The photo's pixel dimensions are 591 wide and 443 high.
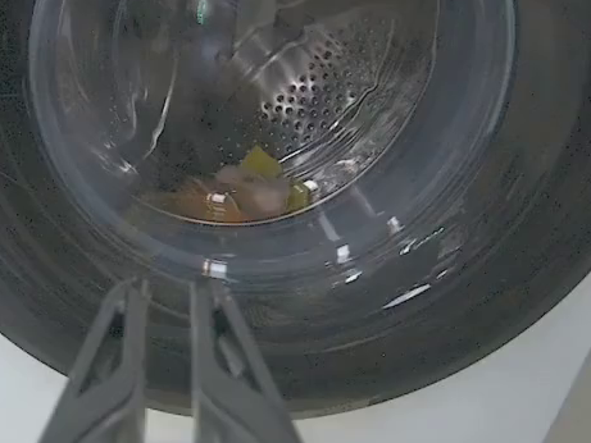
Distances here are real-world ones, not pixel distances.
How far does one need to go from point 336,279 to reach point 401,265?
0.155 feet

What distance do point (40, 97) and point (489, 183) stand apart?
311 mm

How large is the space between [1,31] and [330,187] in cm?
26.1

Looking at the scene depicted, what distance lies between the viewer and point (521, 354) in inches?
21.82

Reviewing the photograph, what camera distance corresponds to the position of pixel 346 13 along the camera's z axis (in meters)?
0.45

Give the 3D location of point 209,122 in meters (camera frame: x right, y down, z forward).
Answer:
(-0.063, -0.073, 0.465)

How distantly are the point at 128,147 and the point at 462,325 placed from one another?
27.2cm

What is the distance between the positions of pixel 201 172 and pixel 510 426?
362 mm

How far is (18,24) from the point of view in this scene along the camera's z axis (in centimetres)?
37.7

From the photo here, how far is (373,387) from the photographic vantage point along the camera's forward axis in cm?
47.9

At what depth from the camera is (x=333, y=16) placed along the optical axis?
0.45m

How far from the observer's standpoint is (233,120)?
0.47 meters

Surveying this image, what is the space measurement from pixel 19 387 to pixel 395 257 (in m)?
0.32

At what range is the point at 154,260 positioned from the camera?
1.525 ft

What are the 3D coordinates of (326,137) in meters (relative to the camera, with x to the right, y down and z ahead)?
(0.021, -0.062, 0.486)

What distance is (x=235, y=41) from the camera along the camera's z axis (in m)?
0.44

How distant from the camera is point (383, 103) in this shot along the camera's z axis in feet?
1.58

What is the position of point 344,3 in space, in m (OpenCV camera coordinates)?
(0.031, -0.146, 0.443)
